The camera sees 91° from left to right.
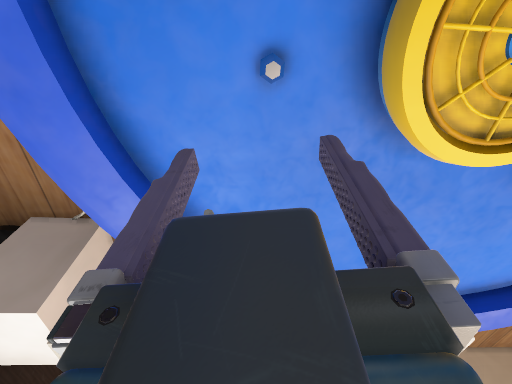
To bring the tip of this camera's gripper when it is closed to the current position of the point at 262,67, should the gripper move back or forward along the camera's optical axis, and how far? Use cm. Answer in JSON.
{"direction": "forward", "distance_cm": 10.4}

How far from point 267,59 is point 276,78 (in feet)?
0.069

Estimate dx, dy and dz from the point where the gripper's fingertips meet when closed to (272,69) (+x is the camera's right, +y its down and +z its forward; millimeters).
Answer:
(17, -105, 100)

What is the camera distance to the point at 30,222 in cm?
126.2

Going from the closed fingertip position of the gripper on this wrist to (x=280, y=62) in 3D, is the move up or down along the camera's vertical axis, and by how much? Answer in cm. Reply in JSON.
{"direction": "up", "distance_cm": 11.2}

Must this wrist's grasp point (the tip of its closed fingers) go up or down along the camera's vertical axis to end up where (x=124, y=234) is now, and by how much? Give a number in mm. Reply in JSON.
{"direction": "down", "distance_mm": 42}

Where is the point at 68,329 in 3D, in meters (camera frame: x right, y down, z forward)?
(-0.050, 0.036, 0.066)

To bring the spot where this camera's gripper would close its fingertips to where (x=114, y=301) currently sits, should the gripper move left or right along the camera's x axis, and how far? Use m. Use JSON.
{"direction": "left", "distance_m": 0.036}

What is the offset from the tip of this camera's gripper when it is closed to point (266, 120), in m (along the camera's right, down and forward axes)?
(0.012, -0.065, 0.151)

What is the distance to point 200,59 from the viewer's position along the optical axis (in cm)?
27.8

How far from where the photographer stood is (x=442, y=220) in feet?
1.381

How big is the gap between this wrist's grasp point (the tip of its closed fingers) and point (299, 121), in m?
0.175

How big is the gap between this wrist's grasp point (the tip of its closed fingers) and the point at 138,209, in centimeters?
8.3

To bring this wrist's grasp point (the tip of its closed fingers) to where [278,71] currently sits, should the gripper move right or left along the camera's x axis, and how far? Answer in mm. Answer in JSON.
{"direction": "right", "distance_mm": 23}

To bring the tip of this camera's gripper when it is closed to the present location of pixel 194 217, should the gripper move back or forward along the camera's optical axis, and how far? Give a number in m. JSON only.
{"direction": "back", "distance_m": 0.115}

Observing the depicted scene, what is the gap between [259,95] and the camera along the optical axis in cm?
30.1

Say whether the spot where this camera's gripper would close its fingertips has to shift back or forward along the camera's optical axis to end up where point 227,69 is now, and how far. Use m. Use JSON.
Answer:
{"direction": "forward", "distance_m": 0.117}

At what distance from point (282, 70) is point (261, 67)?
23 mm

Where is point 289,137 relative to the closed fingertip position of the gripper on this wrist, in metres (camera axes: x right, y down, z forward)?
(0.043, -0.046, 0.164)

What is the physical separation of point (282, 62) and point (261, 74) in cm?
2.5
